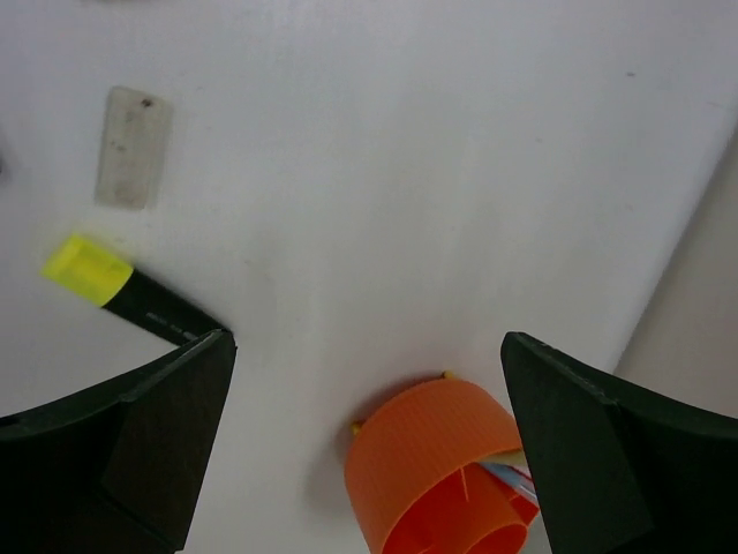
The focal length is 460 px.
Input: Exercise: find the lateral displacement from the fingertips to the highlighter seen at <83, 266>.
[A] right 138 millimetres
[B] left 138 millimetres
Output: B
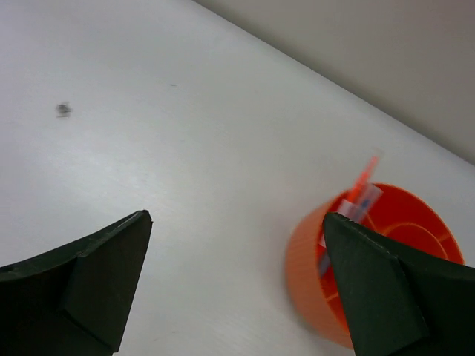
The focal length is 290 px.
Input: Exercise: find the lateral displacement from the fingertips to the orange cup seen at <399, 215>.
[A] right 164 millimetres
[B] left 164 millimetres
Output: A
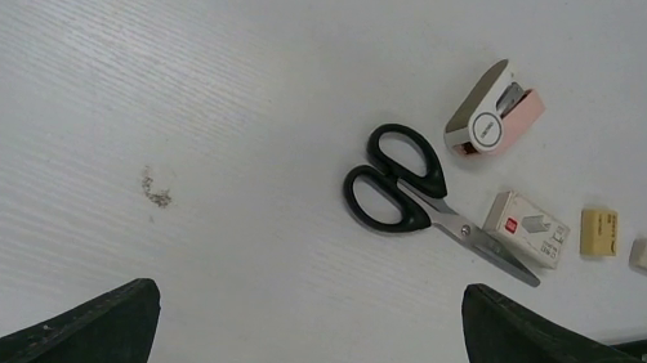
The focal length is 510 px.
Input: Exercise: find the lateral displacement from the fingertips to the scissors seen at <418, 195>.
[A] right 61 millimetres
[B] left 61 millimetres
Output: A
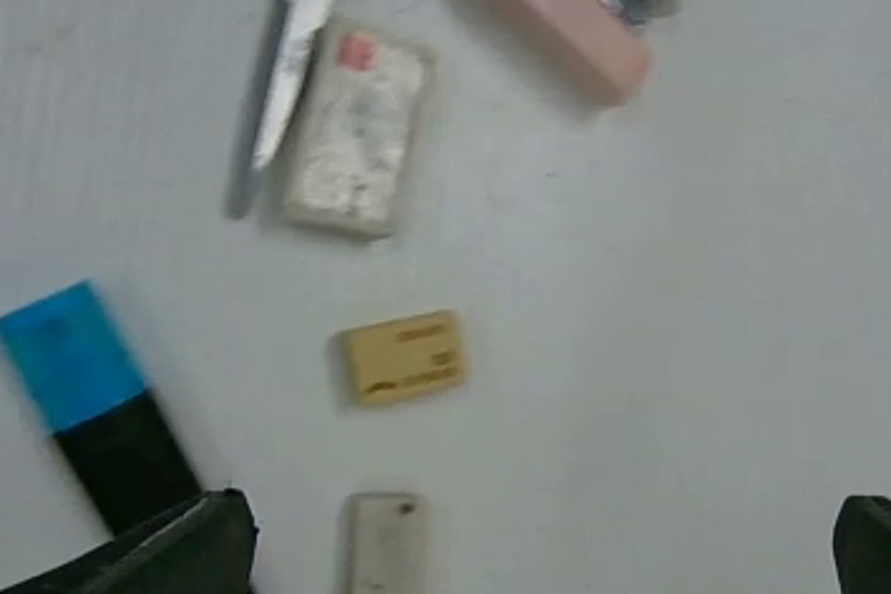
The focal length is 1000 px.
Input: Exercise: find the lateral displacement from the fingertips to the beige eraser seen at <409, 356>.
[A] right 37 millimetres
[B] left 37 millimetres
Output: B
